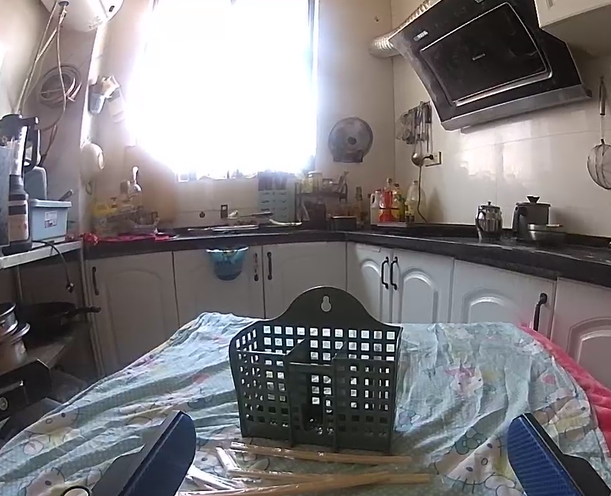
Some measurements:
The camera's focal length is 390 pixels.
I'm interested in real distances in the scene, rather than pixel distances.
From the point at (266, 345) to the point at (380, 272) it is 1.15 m.
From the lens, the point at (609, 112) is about 0.97 m away.
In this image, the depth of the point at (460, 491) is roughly 0.27 m.
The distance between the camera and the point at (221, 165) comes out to 2.27 m.
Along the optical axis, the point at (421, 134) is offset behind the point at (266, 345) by 1.72 m.
